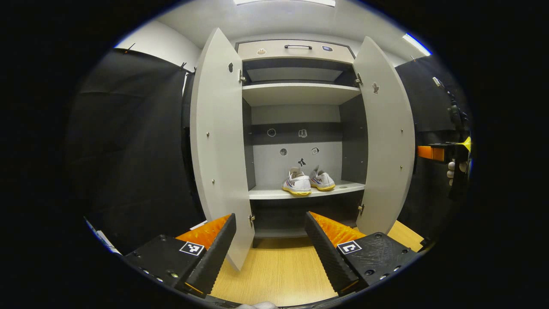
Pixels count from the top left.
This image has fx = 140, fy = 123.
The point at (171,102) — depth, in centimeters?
Roughly 73.9 centimeters from the viewpoint.
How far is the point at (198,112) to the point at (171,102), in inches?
Best guess: 35.3 inches.
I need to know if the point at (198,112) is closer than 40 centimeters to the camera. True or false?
true
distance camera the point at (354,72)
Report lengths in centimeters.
About 43.2 centimeters from the camera.
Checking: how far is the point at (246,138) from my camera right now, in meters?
The camera is 0.590 meters from the point at (246,138).
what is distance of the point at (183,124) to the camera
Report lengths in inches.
Its depth is about 34.3 inches.
